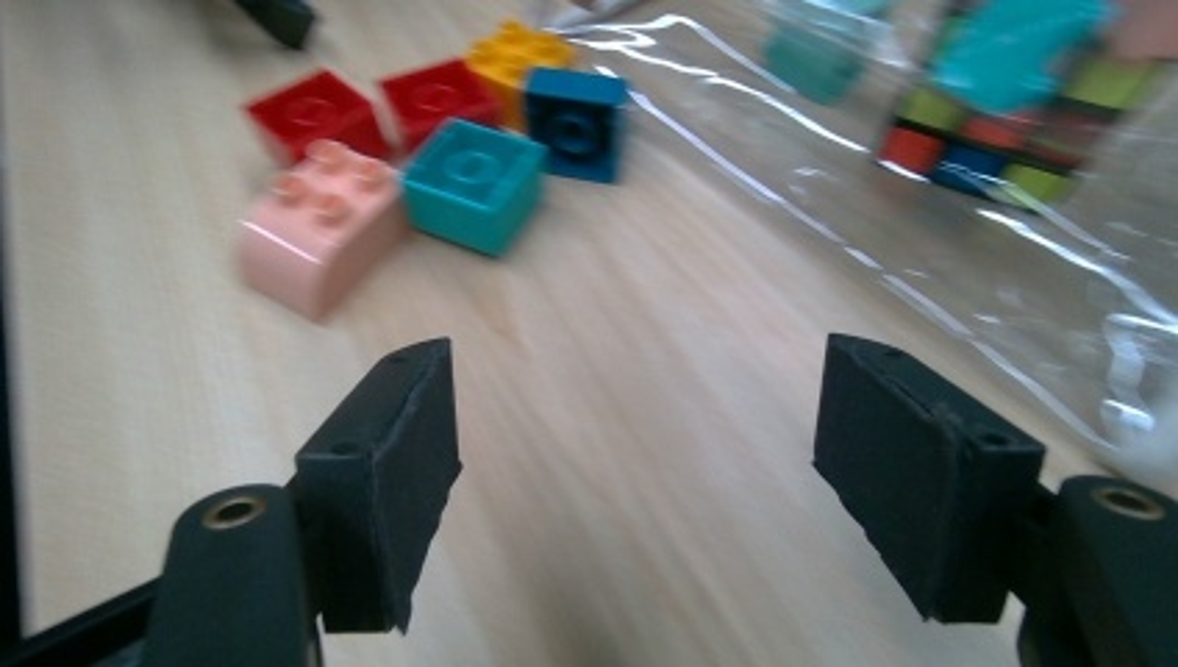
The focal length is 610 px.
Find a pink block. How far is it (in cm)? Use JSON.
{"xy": [326, 223], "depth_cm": 16.6}
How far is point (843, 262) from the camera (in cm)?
18.4
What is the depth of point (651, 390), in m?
0.160
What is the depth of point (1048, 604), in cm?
6.3
